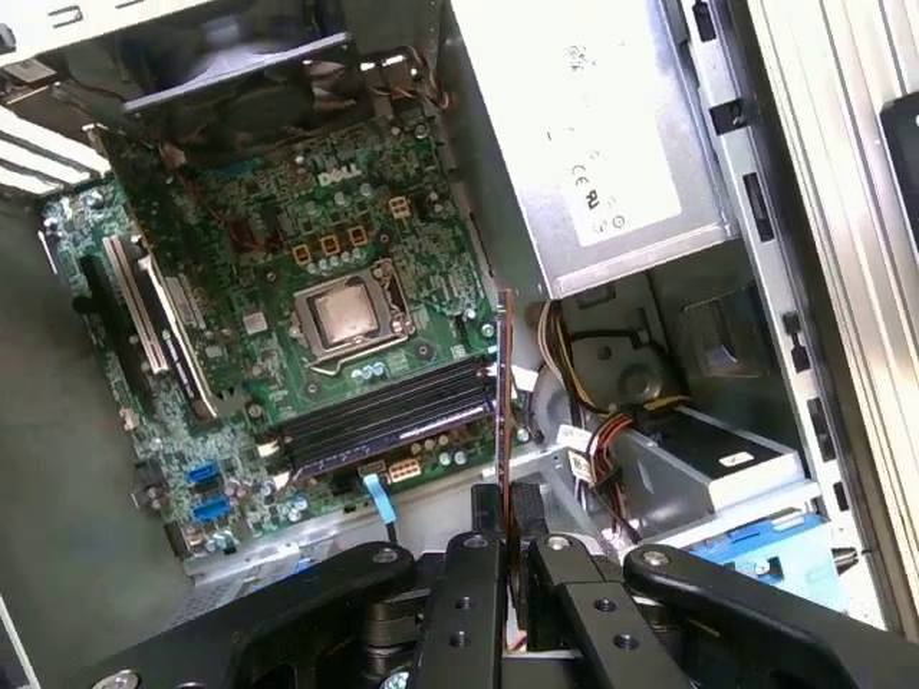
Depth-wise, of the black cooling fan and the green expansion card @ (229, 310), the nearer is the black cooling fan.
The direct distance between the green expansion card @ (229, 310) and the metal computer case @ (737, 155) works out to 29 cm.
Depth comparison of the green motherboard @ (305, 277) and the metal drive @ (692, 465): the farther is the green motherboard.
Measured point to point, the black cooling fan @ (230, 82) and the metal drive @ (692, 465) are 25 cm apart.
